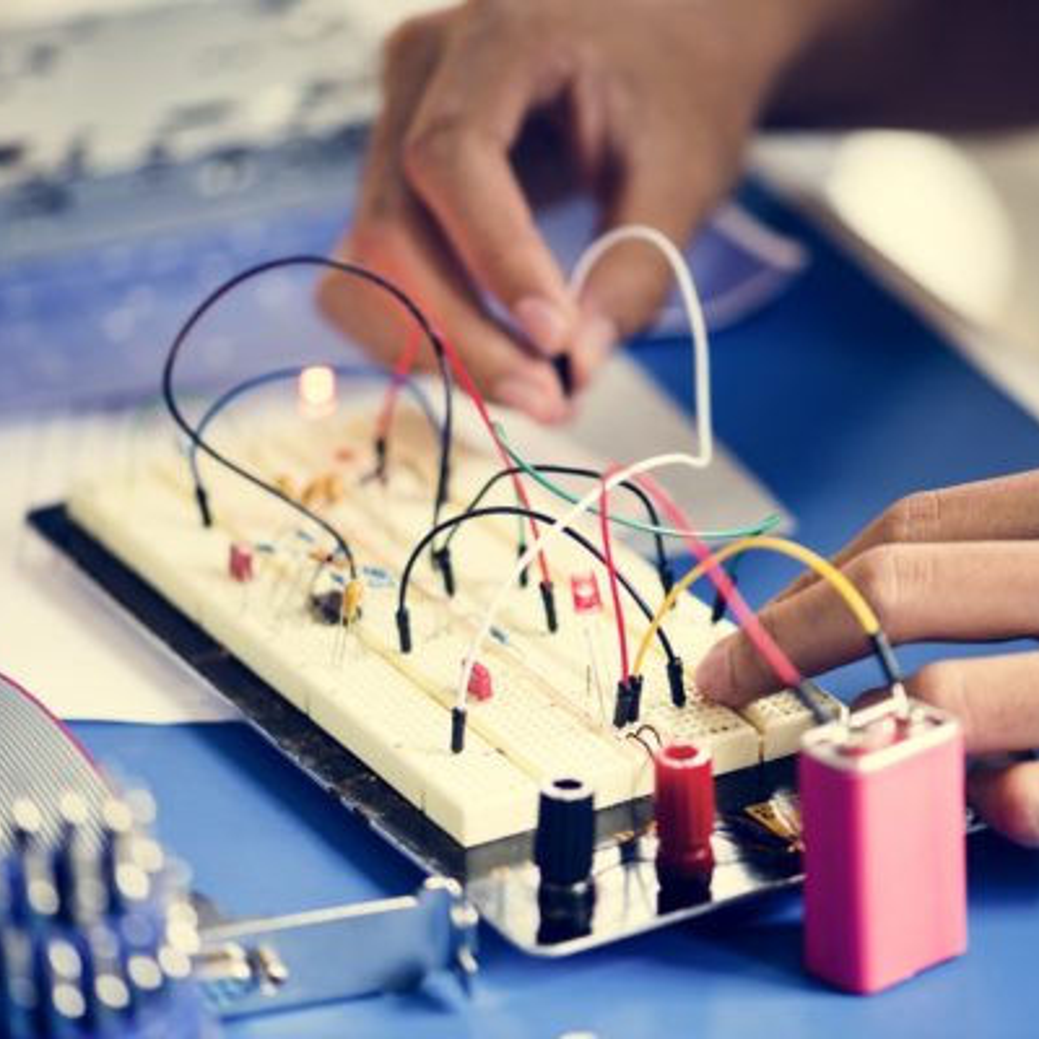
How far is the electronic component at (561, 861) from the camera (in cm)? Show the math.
Opposite edges: (567, 777), (561, 942)
Real span ~ 2.8 cm
Span in pixels = sqrt((567 - 561)**2 + (942 - 777)**2) = 165 px
Focal length ~ 4140 px
Depth = focal length * real span / span in pixels = 4140 * 2.8 / 165 = 70.3 cm
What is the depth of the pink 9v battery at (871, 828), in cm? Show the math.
Opposite edges: (878, 702), (887, 988)
Real span ~ 4.8 cm
Span in pixels = sqrt((887 - 878)**2 + (988 - 702)**2) = 286 px
Depth = focal length * real span / span in pixels = 4140 * 4.8 / 286 = 69.5 cm
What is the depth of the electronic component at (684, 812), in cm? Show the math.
Opposite edges: (684, 743), (684, 882)
Real span ~ 2.4 cm
Span in pixels = 882 - 743 = 139 px
Depth = focal length * real span / span in pixels = 4140 * 2.4 / 139 = 71.5 cm
